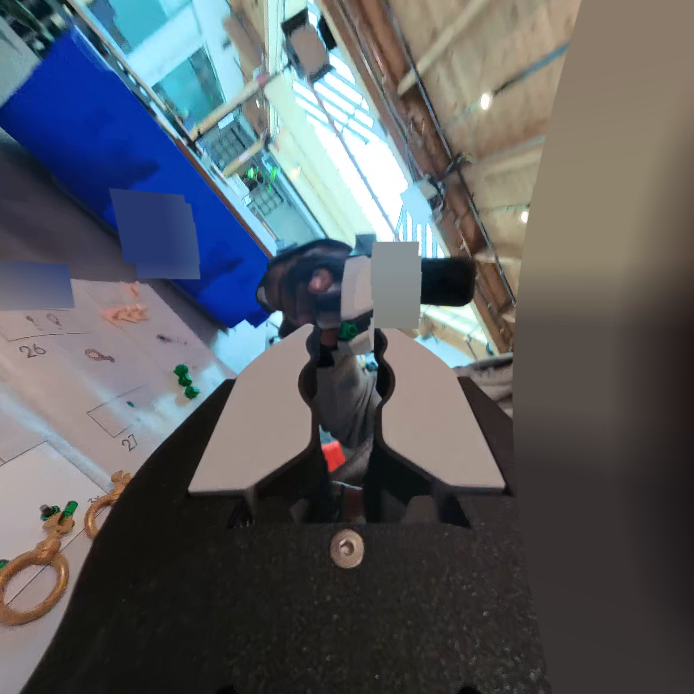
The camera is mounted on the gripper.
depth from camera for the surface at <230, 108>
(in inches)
151.7 in
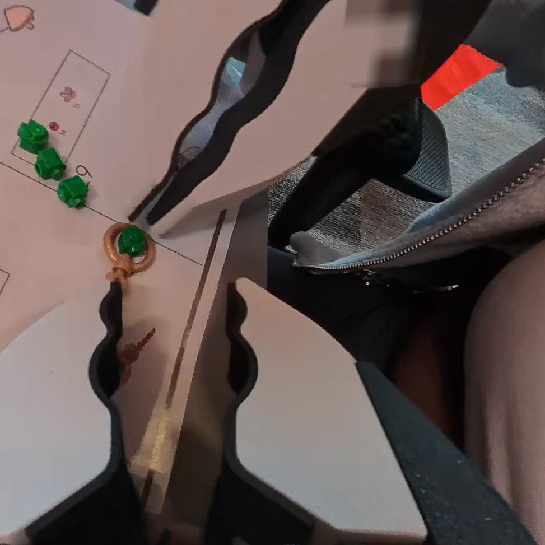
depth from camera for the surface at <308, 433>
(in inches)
3.1 in
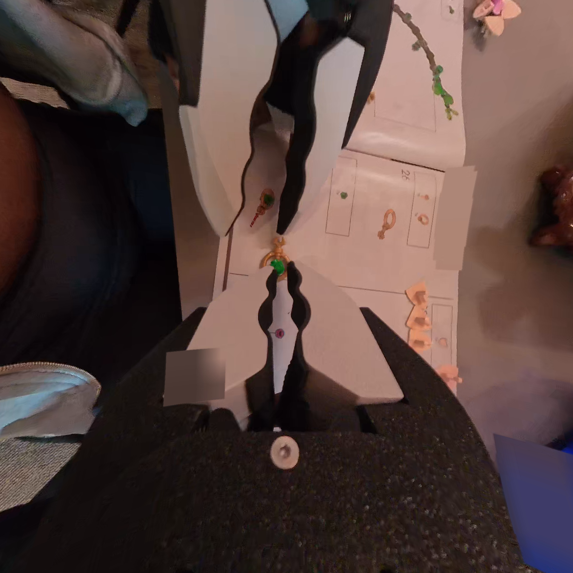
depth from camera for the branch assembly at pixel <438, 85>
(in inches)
7.7 in
